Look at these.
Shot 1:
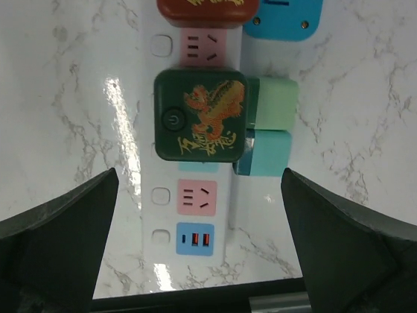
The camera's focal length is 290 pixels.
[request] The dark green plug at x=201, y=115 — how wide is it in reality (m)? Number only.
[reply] 0.055
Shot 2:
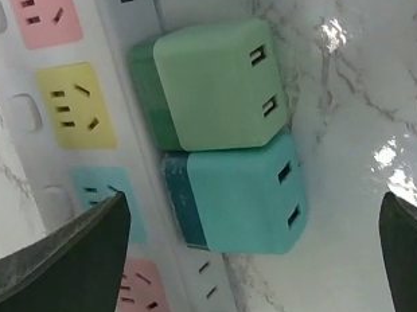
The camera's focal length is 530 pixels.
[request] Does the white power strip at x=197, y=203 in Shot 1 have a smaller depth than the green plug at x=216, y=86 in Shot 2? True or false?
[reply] False.
